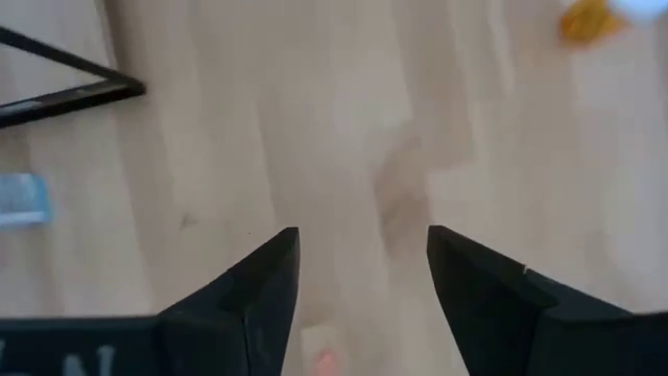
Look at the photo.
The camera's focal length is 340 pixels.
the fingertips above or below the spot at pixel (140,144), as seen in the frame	Below
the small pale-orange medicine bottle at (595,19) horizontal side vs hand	Right
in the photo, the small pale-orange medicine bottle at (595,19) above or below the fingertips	Above
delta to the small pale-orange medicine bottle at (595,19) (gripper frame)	Right 18.7 cm, up 8.5 cm, forward 18.4 cm
